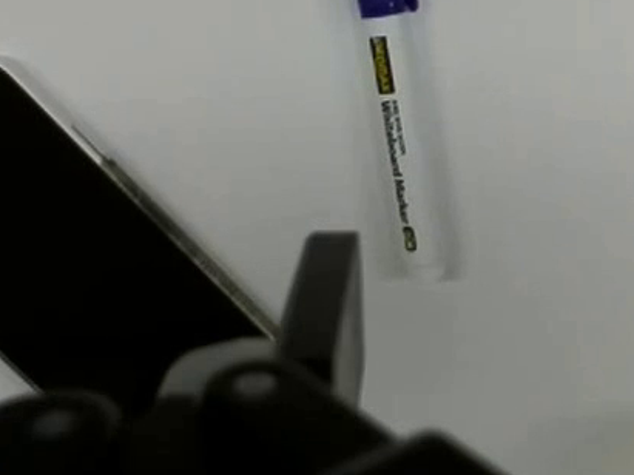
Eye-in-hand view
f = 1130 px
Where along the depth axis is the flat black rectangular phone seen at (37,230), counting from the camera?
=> 396 mm.
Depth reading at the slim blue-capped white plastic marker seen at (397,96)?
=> 375 mm.
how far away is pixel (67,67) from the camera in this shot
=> 389 mm.
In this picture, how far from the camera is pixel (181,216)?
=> 403 mm.
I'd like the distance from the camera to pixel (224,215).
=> 402 mm.
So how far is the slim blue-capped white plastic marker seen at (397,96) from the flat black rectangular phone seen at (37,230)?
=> 129 mm.
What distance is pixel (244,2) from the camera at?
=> 382 mm.
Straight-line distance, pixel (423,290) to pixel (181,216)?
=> 89 mm.
